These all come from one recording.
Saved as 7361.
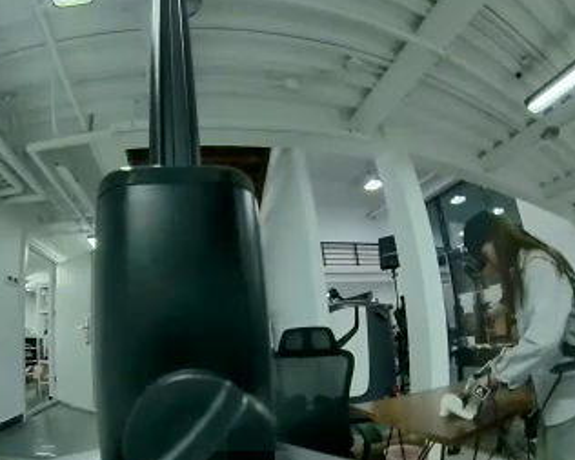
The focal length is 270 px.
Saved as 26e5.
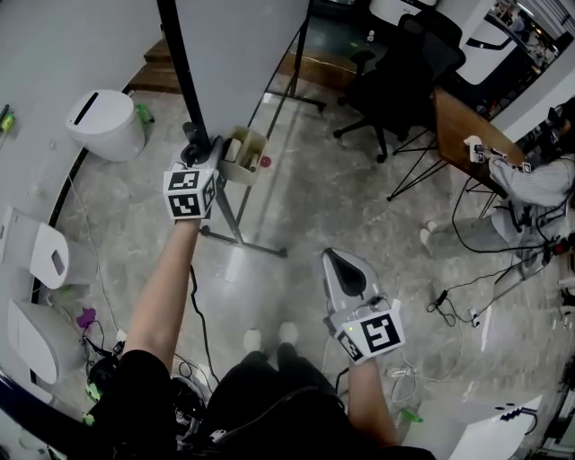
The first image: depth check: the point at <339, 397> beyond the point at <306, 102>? no
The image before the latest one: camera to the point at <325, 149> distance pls 2.49 meters
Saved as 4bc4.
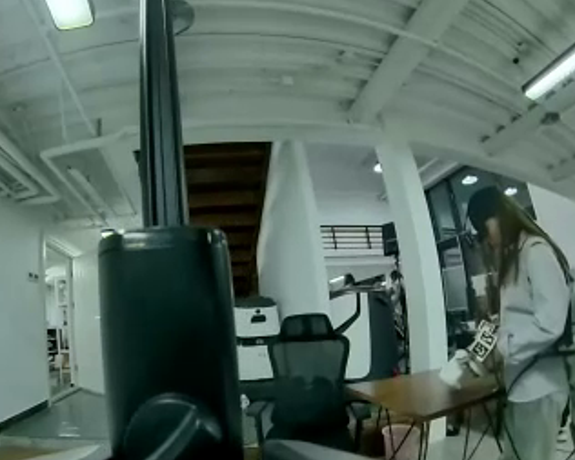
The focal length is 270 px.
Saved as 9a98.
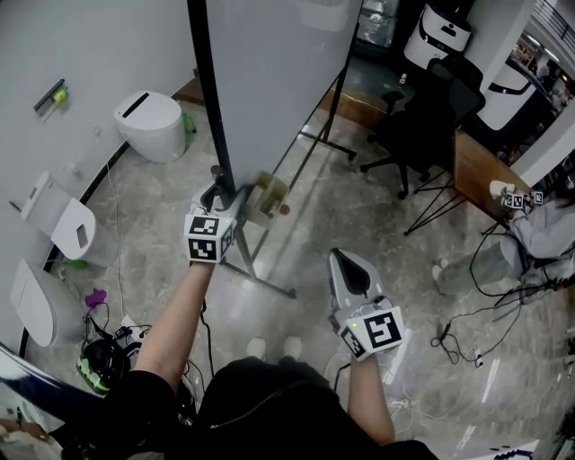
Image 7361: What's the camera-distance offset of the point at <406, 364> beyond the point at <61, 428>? 1.14 meters
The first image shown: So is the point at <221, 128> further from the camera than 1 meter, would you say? yes
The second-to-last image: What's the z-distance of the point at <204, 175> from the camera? 2.60 meters
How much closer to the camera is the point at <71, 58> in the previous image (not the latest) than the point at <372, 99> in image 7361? 0.96 meters
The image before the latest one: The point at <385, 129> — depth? 2.61 meters
